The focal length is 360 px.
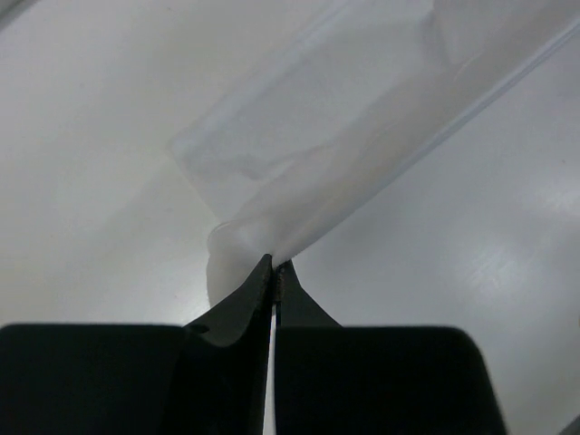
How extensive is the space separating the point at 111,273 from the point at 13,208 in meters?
0.127

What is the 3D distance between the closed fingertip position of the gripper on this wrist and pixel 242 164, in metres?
0.229

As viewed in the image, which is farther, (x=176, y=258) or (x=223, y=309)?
(x=176, y=258)

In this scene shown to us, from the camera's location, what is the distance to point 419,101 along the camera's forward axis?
360 mm

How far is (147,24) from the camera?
377 millimetres

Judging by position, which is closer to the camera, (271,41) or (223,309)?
(223,309)

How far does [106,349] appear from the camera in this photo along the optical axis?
0.108 feet

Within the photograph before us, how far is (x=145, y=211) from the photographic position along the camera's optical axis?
1.203 ft

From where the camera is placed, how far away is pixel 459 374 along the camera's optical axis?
0.103 ft

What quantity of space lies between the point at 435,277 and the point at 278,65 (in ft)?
0.887

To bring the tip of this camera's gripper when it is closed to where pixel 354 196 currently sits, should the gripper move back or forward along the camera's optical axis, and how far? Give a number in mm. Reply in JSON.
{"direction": "forward", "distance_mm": 206}

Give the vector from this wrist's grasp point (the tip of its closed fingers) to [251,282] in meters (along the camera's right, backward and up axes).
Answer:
(-0.006, 0.041, -0.002)

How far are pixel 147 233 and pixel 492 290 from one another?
355 millimetres

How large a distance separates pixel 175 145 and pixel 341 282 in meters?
0.221

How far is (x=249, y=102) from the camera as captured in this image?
14.49 inches

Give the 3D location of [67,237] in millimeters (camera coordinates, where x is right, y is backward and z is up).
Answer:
(-232, -367, -18)

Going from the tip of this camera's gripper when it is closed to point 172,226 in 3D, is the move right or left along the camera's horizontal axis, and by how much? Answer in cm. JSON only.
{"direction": "left", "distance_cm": 11.4}

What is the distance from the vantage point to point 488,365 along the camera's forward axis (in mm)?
350

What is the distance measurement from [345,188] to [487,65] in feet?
0.635

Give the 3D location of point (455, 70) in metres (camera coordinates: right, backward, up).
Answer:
(0.169, -0.361, 0.154)

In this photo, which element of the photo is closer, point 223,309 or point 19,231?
point 223,309

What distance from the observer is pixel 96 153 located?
371 millimetres

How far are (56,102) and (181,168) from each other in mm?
154

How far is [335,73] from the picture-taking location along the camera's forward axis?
0.366m

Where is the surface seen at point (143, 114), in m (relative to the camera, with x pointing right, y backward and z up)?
(-0.154, -0.372, 0.112)
